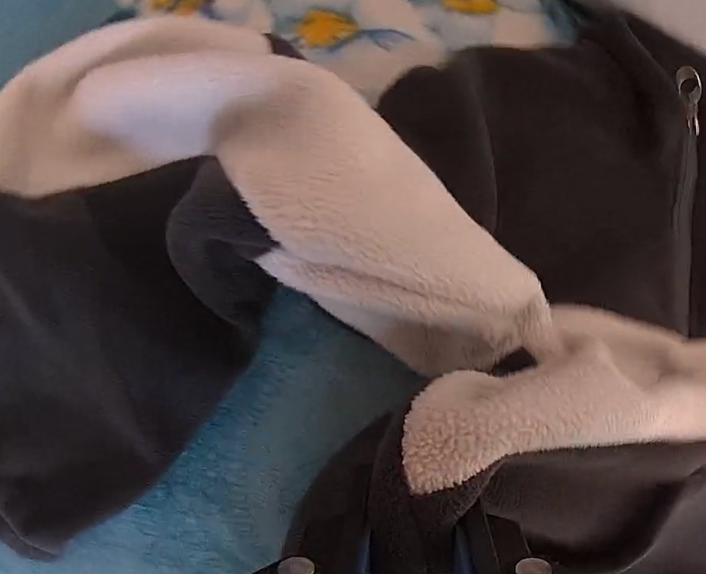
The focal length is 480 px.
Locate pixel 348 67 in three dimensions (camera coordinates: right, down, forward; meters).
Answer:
(-0.004, -0.091, 0.183)

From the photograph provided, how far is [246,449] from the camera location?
18.1 centimetres

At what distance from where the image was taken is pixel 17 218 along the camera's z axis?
141 mm

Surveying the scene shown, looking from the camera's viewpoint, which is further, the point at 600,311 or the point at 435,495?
the point at 600,311

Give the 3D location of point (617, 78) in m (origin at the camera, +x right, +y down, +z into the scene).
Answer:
(0.136, -0.117, 0.211)

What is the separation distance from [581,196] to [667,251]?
0.056 meters

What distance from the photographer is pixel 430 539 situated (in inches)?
3.53

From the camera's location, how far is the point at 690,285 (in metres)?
0.210

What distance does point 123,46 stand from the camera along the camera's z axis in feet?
0.469

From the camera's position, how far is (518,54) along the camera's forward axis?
0.205 meters

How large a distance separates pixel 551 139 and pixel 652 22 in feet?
0.399

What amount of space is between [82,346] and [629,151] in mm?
258

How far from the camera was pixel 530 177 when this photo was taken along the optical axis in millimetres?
198

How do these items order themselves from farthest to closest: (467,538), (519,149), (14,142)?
(519,149)
(14,142)
(467,538)

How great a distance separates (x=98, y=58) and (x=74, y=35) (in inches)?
1.25

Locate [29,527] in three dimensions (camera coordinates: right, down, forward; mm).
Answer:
(-137, 91, 145)

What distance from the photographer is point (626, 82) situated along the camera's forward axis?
21.1 cm

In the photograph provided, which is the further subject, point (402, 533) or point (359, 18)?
point (359, 18)

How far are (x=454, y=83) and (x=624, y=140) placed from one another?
0.097 meters

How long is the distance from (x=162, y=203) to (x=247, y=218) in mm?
53

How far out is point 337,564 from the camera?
0.076m

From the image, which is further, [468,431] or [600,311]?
[600,311]

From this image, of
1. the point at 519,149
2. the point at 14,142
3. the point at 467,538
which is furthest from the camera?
the point at 519,149
